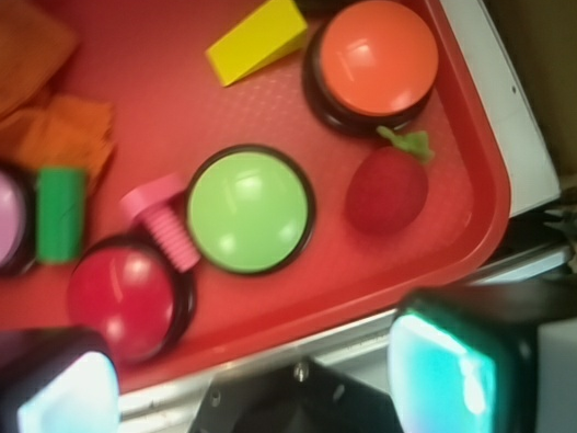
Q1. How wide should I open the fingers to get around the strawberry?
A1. 1.7 inches

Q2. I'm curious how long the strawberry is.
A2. 2.5 inches

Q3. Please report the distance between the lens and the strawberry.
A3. 8.0 inches

